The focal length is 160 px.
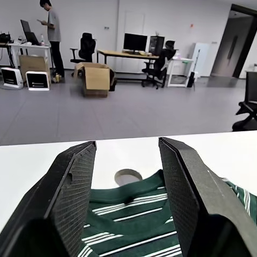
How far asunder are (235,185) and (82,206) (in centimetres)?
35.0

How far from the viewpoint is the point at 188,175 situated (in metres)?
0.062

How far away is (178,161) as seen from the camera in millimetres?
69

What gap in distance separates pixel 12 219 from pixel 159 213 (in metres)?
0.246

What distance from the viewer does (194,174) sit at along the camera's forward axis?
0.204 feet

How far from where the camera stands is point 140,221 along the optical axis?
0.782ft

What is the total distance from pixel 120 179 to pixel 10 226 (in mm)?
283

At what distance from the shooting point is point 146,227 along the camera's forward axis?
0.233 meters

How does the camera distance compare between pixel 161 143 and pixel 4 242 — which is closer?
pixel 4 242

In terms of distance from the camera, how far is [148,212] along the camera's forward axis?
9.94 inches

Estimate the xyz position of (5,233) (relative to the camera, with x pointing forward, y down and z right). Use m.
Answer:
(0.044, 0.031, -0.037)

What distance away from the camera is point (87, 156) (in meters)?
0.084

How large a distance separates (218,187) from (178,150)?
20mm

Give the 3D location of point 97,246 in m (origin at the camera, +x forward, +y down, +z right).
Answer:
(0.199, 0.152, -0.040)

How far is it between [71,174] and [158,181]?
263mm

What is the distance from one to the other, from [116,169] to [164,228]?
138 mm

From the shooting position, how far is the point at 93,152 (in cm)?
9.7

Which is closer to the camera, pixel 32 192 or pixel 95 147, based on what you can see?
pixel 32 192

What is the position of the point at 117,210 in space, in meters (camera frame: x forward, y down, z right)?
(0.249, 0.129, -0.017)

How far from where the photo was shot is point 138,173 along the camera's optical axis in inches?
12.98
